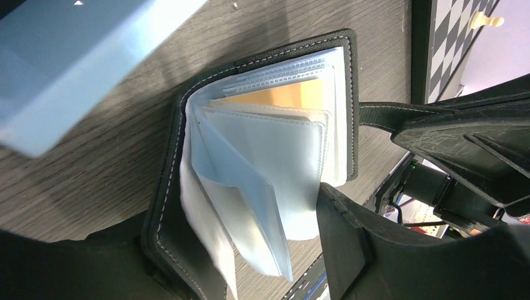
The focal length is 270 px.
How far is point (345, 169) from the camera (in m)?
0.16
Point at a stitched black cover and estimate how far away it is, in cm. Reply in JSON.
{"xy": [174, 248], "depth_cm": 8.3}
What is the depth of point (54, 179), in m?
0.10
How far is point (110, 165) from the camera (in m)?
0.11
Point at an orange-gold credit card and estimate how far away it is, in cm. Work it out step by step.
Location: (299, 95)
Opposite edges: (241, 94), (322, 94)
Size in pixels = 322 - 241 = 81 px
Actual size ≈ 3.9 cm
Depth = focal length × actual size / size in pixels = 270 × 3.9 / 81 = 13.0 cm
